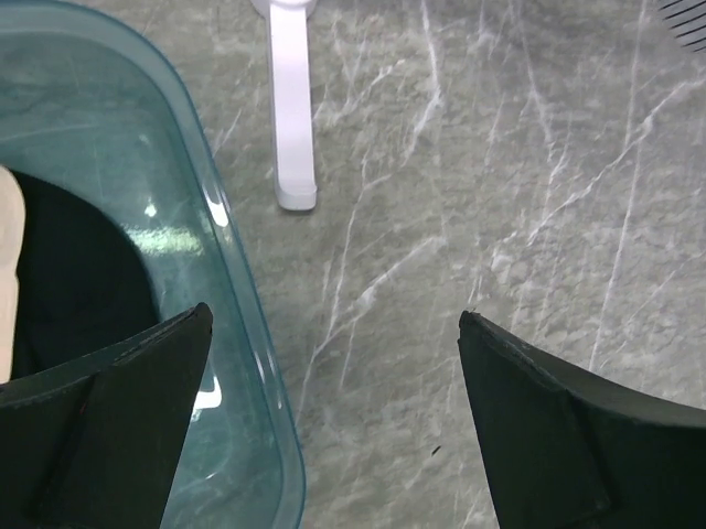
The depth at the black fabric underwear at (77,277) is 0.29 m.
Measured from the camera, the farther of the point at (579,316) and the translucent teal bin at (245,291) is the point at (579,316).
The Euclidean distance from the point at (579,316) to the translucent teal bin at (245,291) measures 0.35 m.
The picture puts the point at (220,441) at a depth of 0.33 m.
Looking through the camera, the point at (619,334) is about 0.46 m away.
